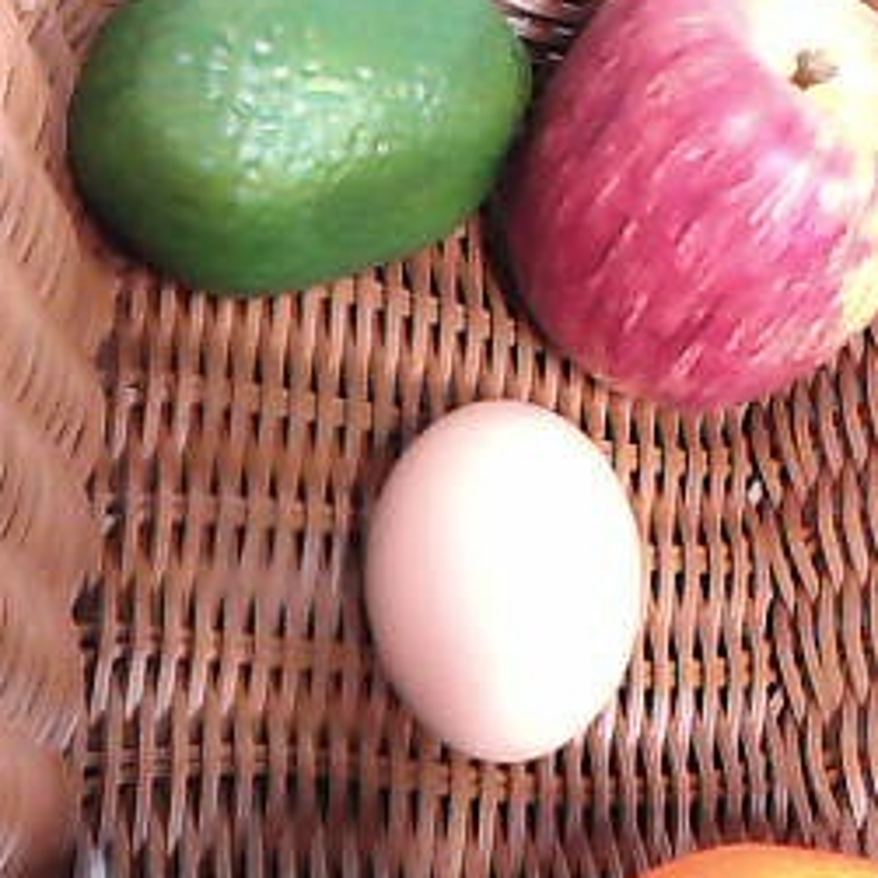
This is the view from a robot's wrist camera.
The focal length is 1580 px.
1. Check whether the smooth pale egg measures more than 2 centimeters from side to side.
yes
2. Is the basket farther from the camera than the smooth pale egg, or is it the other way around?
Between the basket and the smooth pale egg, the more distant from the lens is the smooth pale egg.
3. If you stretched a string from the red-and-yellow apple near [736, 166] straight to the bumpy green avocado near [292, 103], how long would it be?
The 3D distance between the red-and-yellow apple and the bumpy green avocado comes to 6.9 centimeters.
